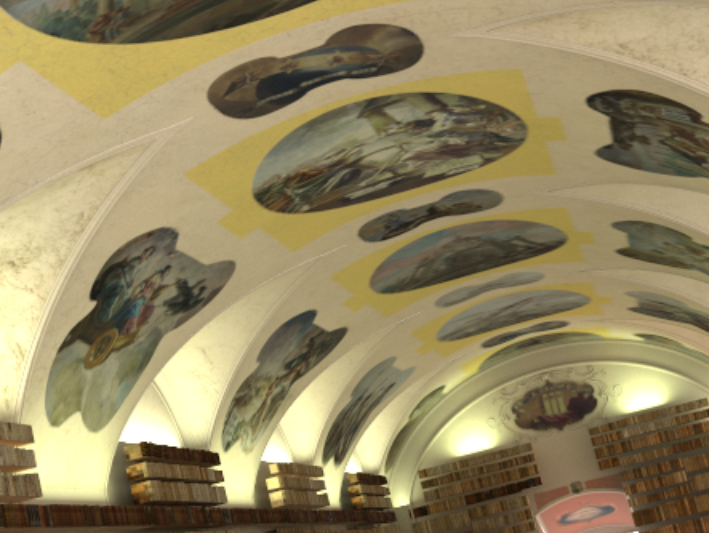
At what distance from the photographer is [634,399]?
41.4m

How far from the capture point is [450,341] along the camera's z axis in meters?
35.8

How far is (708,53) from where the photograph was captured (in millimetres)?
15715

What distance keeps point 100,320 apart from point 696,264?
495 inches

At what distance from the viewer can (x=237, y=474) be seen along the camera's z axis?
2759 cm

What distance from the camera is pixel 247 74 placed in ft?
50.2

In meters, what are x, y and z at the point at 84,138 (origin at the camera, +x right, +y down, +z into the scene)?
(-2.86, -1.35, 14.89)

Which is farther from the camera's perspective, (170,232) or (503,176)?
(503,176)

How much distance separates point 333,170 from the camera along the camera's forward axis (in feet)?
64.1

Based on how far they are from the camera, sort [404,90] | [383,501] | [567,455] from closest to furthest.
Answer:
[404,90]
[383,501]
[567,455]

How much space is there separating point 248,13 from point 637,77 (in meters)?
4.90

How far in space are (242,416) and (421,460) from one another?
16285 mm

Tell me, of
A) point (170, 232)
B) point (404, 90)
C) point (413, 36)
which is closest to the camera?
point (413, 36)

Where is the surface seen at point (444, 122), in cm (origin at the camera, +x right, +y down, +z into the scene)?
(116, -188, 1860)

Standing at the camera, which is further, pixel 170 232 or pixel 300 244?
pixel 300 244

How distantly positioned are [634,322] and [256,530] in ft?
46.6

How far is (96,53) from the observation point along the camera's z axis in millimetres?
13424

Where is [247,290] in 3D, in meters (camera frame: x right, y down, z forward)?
(-1.71, 0.38, 22.57)

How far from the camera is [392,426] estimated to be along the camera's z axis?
132ft

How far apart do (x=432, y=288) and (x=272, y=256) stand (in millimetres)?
7870

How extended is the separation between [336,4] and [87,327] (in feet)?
21.9

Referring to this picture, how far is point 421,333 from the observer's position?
33.2 meters

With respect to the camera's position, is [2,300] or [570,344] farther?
[570,344]
